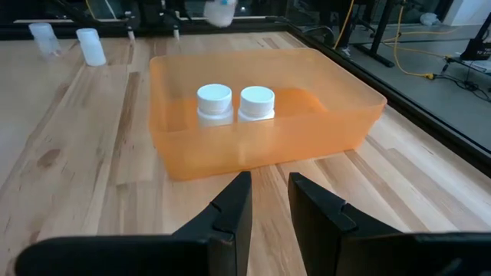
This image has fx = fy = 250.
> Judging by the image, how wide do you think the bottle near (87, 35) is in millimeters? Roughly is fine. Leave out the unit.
33
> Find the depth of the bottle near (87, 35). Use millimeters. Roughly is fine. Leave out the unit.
439
